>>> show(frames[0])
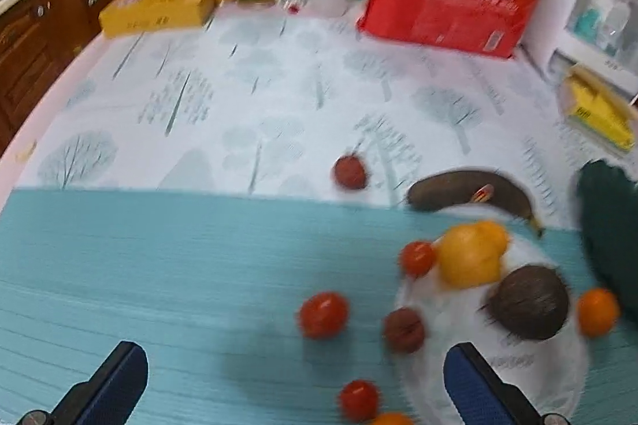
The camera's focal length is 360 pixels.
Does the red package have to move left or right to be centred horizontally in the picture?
left
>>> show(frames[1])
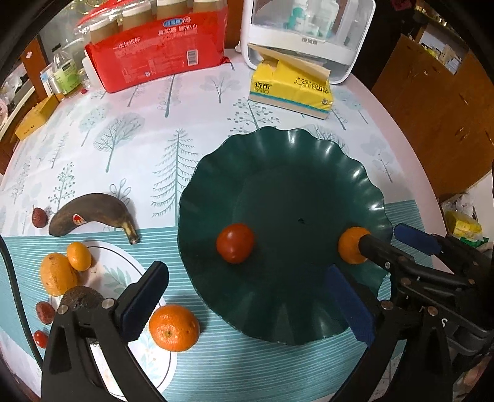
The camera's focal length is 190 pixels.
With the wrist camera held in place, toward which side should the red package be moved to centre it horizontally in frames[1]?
right
